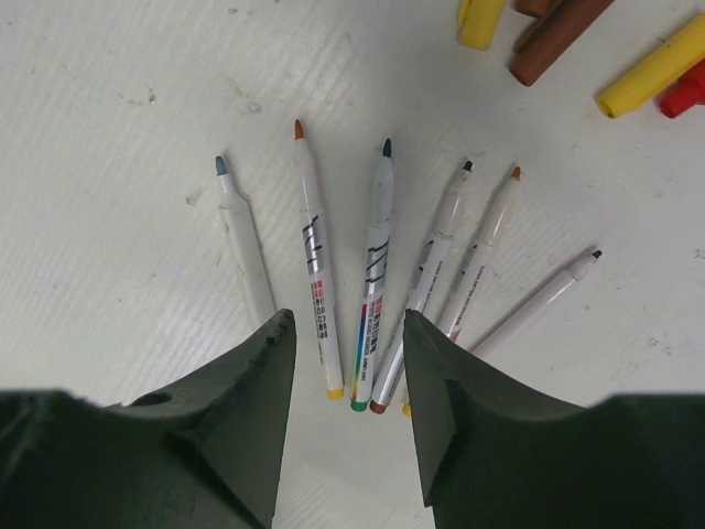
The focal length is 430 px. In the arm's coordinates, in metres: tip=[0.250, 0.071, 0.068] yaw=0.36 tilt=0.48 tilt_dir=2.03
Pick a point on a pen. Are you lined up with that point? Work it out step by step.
Pen: at (312, 214)
Where the gripper would land: (357, 262)
Offset right in the picture ≈ -0.018 m
Offset up in the picture ≈ 0.025 m
Picture right, in the arm's axes = (cos(yaw), sin(yaw)) = (cos(0.36), sin(0.36)) = (0.936, 0.352)
Picture up, in the arm's axes = (-sin(yaw), cos(yaw)) = (-0.352, 0.936)
Move = offset right · picture right + offset up · picture up = -0.018 · (0.936, 0.352) + 0.025 · (-0.352, 0.936) = (-0.026, 0.017) m
New position = tip + move = (0.250, 0.071) + (-0.026, 0.017) = (0.224, 0.088) m
Distance to move = √((-0.026)² + 0.017²) = 0.031 m
Lined up (within 0.02 m)? 0.031 ≥ 0.02, so no
